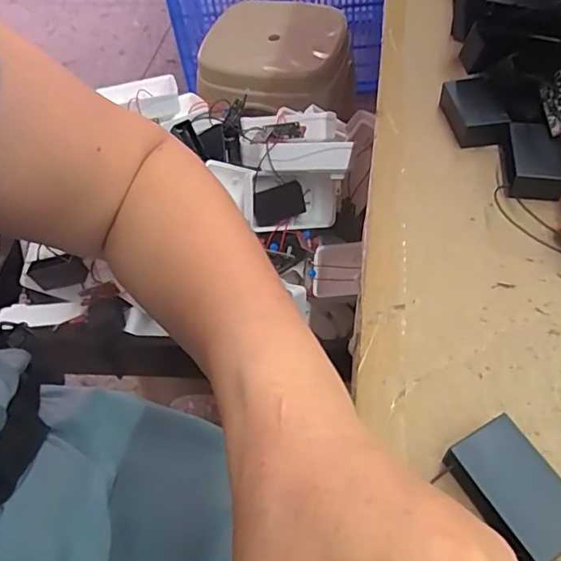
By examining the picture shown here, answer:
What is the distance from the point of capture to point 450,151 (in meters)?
0.321

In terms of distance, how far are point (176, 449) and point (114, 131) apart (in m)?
0.251

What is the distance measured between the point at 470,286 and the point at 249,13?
1.051m

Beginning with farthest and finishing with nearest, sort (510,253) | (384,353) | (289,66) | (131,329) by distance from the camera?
(289,66) > (131,329) > (510,253) > (384,353)

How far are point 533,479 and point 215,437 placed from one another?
279 millimetres

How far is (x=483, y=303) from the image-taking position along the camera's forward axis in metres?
0.252

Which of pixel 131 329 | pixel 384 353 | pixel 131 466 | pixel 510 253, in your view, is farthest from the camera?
pixel 131 329

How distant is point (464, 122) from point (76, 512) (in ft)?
1.069

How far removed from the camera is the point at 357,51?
1.644m

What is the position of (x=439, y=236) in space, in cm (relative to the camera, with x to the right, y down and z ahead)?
(8.7, -2.4, 28.0)

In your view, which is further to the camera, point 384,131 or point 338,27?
point 338,27

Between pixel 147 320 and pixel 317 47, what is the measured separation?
738mm

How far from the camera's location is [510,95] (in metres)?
0.314

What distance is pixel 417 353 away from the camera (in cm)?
24.0

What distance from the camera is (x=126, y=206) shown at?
255 millimetres

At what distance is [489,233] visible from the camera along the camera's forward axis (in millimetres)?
279

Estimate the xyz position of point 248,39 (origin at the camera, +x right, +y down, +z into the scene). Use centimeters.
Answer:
(-6.5, -49.7, 107.5)

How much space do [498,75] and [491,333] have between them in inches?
6.85

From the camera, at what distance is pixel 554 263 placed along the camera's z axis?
0.261 meters

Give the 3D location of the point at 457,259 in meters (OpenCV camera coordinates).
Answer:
(0.094, -0.011, 0.270)

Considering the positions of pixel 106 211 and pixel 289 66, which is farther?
pixel 289 66

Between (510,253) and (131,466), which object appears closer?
(510,253)

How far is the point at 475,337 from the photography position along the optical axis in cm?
24.2
